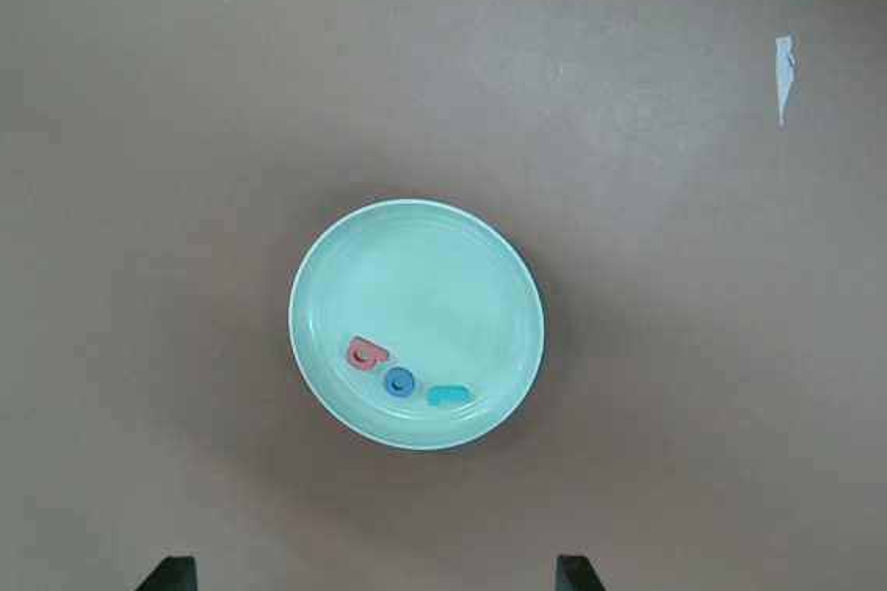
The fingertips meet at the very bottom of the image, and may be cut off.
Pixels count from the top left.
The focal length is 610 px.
the mint-green plate at (409,276) sideways correction (millimeters): right by 4
tool tip to the mint-green plate at (409,276) along axis (millimeters): 318
Fingers up or down in cam image for the mint-green plate at (409,276): up
